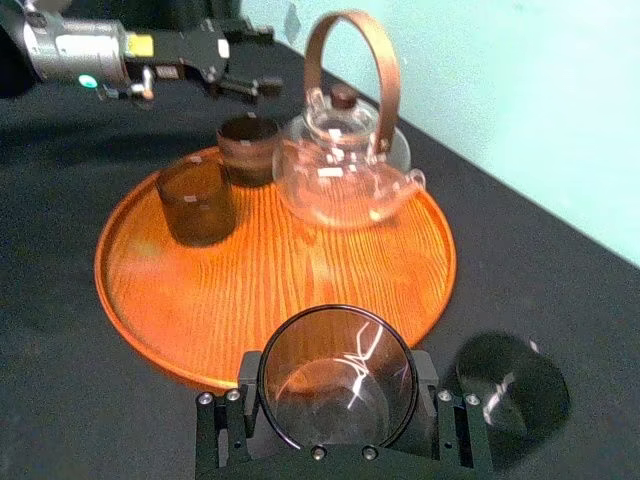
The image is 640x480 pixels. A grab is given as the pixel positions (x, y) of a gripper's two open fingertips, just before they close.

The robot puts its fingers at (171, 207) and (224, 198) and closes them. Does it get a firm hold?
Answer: No

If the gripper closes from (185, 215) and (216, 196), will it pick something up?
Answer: No

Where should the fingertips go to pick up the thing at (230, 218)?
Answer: [[151, 211], [242, 194]]

